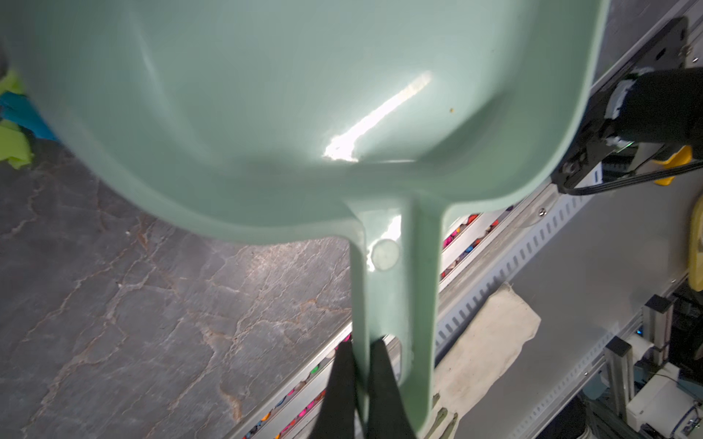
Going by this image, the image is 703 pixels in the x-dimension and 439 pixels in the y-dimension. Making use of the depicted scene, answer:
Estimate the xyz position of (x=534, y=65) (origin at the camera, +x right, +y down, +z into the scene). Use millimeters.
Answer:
(61, -49, 85)

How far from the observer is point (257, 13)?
0.060m

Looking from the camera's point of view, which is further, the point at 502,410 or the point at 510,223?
the point at 502,410

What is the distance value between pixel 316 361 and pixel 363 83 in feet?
0.771

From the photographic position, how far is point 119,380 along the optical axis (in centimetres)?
17.3

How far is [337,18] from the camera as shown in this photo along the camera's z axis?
6.5cm

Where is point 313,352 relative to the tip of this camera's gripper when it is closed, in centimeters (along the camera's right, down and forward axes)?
(-3.8, 6.7, 13.4)

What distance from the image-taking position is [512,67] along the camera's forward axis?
8.7cm

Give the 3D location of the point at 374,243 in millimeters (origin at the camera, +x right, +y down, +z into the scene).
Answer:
(6, 8, 75)

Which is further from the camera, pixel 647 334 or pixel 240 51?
pixel 647 334

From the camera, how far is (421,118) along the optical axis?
0.086 meters

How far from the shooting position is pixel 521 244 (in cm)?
28.8

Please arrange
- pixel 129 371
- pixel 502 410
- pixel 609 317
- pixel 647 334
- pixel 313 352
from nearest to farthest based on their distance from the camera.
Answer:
pixel 129 371 → pixel 313 352 → pixel 502 410 → pixel 609 317 → pixel 647 334

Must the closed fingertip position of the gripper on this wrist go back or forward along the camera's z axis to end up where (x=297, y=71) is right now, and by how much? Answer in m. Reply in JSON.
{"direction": "back", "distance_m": 0.028}

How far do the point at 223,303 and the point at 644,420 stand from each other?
0.998m

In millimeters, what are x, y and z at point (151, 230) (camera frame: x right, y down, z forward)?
(-125, 8, 150)

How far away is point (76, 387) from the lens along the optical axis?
0.165 m

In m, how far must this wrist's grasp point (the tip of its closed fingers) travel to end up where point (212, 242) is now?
0.124

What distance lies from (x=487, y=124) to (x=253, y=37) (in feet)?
0.265

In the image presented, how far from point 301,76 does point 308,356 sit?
227mm

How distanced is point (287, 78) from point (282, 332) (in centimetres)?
19.5

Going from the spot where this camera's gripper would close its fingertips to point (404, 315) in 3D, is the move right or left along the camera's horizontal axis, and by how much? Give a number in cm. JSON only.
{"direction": "right", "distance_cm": 1.8}

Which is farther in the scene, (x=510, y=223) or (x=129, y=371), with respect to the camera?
(x=510, y=223)

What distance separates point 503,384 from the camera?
38.3 centimetres

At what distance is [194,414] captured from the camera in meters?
0.204

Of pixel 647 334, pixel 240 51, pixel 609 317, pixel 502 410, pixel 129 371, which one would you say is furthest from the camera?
pixel 647 334

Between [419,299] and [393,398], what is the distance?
0.094 feet
